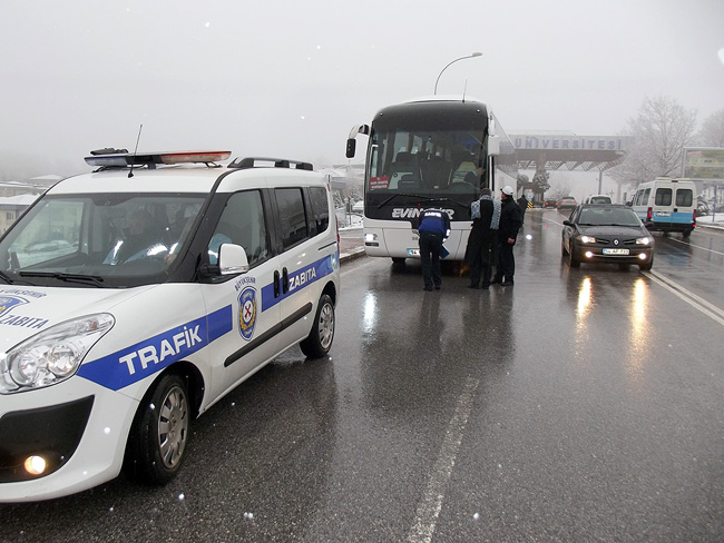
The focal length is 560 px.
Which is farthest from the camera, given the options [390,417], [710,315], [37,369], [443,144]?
[443,144]

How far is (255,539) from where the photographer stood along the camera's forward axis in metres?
2.68

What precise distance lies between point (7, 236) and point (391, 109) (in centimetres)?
881

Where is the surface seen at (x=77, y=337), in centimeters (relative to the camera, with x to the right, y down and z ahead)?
(-137, 32, 270)

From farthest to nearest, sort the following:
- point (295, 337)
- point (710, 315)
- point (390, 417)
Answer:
point (710, 315) → point (295, 337) → point (390, 417)

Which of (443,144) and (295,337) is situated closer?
(295,337)

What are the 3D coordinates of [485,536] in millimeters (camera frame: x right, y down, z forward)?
(598, 1291, 2717)

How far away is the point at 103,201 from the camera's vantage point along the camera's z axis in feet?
13.0

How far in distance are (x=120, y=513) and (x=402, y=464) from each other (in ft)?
5.24

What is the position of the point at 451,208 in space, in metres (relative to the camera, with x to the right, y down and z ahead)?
(1.73, -1.22, 10.80)

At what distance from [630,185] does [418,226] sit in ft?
242

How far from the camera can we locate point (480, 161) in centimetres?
1085

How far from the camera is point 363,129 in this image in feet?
38.8

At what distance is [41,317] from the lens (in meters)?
2.79

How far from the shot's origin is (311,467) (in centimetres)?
338

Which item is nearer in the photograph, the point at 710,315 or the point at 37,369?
the point at 37,369

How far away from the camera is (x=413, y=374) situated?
525 cm

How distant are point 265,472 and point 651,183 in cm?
2630

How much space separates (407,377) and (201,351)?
228 cm

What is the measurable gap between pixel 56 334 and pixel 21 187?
685 centimetres

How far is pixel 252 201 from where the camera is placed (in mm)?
4352

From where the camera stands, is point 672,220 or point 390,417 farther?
point 672,220

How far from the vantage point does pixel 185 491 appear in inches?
122
